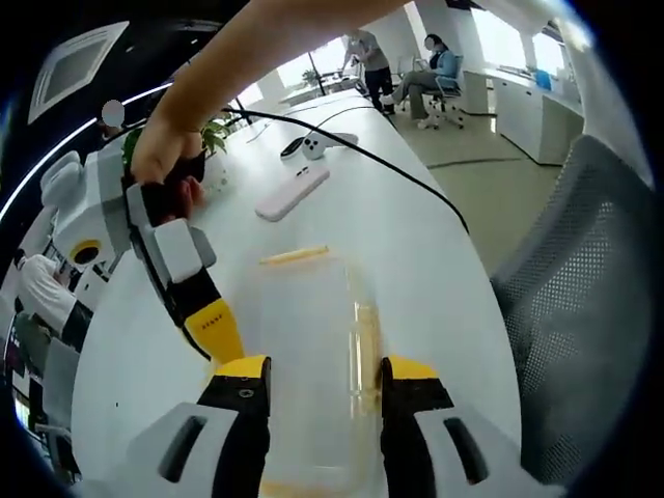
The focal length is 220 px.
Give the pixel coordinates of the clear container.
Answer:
(311, 342)

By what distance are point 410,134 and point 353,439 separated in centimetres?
272.4

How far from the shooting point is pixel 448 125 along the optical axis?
2.11 meters

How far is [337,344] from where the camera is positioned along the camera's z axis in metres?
0.19

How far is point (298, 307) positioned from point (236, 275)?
12.5cm

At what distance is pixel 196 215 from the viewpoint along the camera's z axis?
1.729 ft

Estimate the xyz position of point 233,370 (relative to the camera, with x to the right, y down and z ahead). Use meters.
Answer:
(-0.044, 0.053, 0.085)

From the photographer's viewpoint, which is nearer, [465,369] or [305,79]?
[465,369]

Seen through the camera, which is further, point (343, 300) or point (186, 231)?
point (343, 300)

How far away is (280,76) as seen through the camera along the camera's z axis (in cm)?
293.7

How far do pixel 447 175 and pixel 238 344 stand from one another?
1.84 m

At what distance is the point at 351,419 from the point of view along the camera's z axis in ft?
0.47

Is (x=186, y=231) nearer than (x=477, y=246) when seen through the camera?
Yes

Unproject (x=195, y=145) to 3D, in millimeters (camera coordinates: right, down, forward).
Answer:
(-104, -87, 134)

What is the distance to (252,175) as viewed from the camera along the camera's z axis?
1.798ft

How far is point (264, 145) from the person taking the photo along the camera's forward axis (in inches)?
29.26

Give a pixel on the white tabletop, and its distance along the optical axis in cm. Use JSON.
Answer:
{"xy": [415, 249], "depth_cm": 23.2}

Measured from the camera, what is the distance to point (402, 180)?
323 mm

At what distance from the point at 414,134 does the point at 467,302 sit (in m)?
2.59
